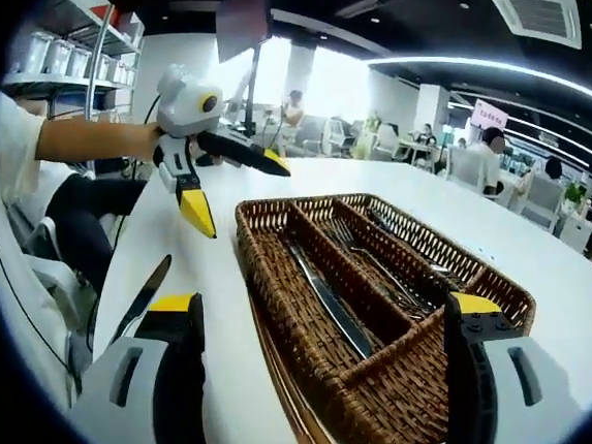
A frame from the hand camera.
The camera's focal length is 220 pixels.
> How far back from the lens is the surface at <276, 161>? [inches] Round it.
I'd estimate 10 in.
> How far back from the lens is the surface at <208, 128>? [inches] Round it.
I'd estimate 10 in.
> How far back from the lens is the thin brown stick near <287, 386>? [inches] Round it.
I'd estimate 5 in.
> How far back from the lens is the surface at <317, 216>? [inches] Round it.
I'd estimate 14 in.
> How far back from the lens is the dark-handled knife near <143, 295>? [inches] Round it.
I'd estimate 7 in.
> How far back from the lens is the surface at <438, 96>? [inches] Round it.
I'd estimate 146 in.
